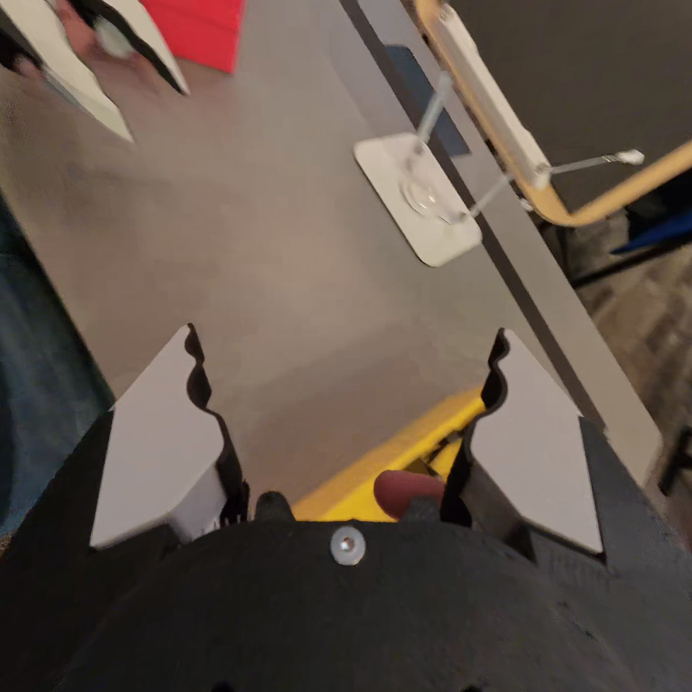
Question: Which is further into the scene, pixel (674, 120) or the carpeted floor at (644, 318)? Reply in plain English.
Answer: For pixel (674, 120) versus the carpeted floor at (644, 318), the deeper object is the carpeted floor at (644, 318).

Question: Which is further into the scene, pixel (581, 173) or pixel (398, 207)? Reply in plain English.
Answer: For pixel (581, 173) versus pixel (398, 207), the deeper object is pixel (398, 207).

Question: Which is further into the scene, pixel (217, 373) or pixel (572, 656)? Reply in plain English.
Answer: For pixel (217, 373) versus pixel (572, 656), the deeper object is pixel (217, 373).

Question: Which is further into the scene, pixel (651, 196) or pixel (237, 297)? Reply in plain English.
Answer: For pixel (651, 196) versus pixel (237, 297), the deeper object is pixel (651, 196).

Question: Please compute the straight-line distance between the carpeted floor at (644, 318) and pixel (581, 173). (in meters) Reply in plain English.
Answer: Measured point to point, the carpeted floor at (644, 318) and pixel (581, 173) are 2.760 meters apart.

